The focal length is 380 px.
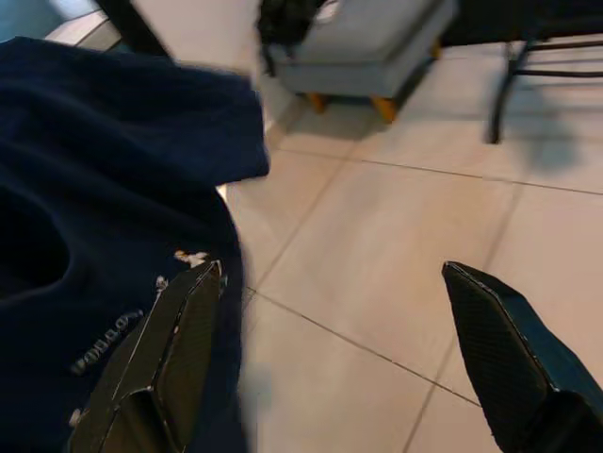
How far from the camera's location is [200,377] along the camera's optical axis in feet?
0.263

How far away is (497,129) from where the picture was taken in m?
1.026

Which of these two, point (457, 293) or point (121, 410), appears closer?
point (121, 410)

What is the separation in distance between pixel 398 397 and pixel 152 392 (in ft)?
2.710

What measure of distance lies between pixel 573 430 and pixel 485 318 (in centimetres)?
2.5

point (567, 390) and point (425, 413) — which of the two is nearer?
point (567, 390)

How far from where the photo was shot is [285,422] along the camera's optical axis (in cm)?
84.0

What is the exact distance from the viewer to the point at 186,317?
0.263 ft

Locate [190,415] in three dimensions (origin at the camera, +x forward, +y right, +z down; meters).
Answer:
(0.075, -0.022, 0.038)

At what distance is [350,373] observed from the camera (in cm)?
84.7

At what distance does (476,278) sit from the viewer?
0.308 ft

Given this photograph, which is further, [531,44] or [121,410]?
[531,44]

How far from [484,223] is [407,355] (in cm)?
36.7

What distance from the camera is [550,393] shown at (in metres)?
0.067

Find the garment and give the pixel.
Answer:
(93, 189)

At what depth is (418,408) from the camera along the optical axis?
76.6cm

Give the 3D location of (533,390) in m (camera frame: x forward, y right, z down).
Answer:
(0.070, 0.043, 0.031)

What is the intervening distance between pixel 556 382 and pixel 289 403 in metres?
0.884
